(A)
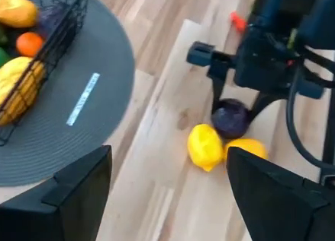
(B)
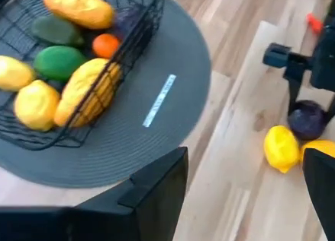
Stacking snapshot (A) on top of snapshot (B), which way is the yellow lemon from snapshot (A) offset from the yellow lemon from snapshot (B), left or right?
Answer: left
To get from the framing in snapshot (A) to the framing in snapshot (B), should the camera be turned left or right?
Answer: left
